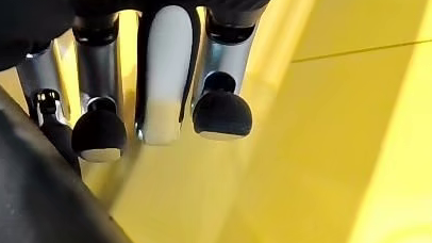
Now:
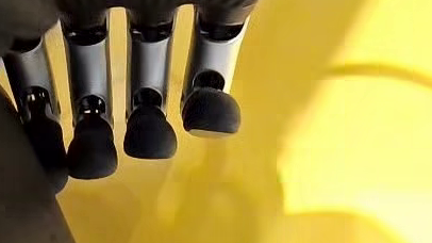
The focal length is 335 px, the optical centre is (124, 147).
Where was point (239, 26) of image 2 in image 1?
on the gripper
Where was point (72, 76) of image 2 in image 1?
on the gripper
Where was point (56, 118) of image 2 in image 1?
on the gripper
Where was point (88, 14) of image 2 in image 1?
on the gripper
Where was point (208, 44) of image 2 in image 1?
on the gripper
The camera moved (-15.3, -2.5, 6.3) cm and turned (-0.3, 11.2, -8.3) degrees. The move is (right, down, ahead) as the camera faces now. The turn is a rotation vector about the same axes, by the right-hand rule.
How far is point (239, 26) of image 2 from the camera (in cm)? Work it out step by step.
Same point in image 1: it moves with the camera, so can't triangulate
Depth by eye ≈ 9.6 cm
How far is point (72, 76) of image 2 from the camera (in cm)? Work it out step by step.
Same point in image 1: it moves with the camera, so can't triangulate
Depth by eye ≈ 11.4 cm
